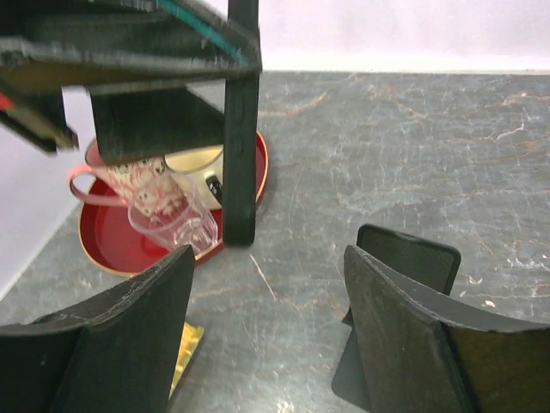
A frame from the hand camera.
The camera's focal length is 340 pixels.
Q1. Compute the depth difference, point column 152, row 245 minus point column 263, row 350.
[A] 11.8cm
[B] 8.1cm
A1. A

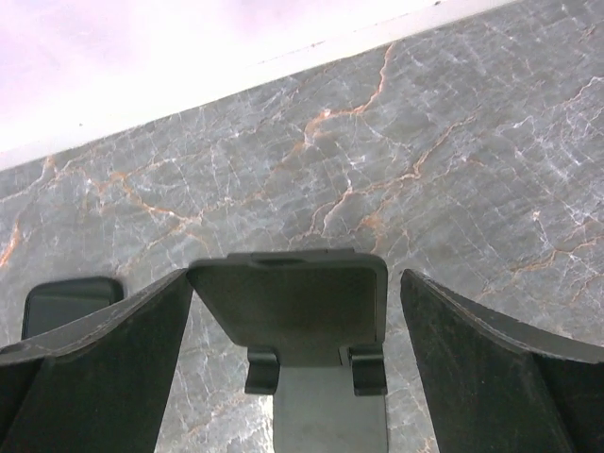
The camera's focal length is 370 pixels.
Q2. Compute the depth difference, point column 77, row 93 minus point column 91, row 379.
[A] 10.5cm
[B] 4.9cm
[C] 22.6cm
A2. C

